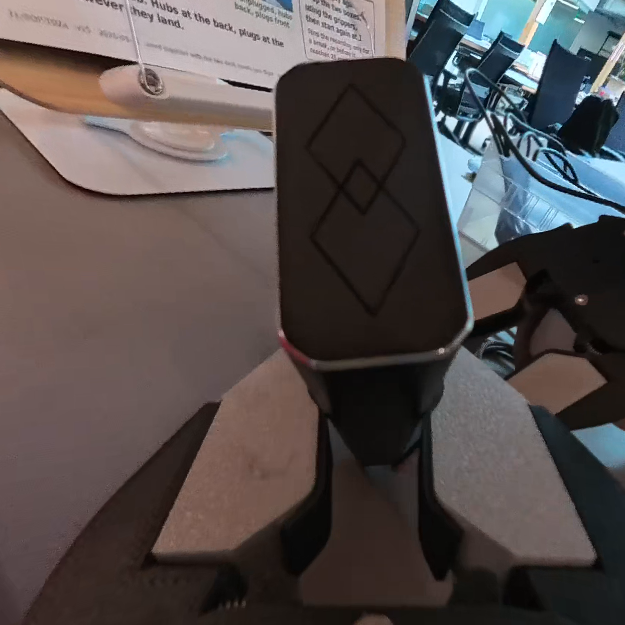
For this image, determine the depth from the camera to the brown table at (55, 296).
Approximately 23.7 centimeters.
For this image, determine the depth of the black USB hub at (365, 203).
Approximately 6.0 centimeters.
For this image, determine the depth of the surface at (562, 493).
Approximately 6.2 centimeters.
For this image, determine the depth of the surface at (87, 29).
Approximately 23.5 centimeters.
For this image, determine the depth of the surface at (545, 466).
Approximately 6.8 centimeters.
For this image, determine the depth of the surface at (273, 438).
Approximately 8.4 centimeters.
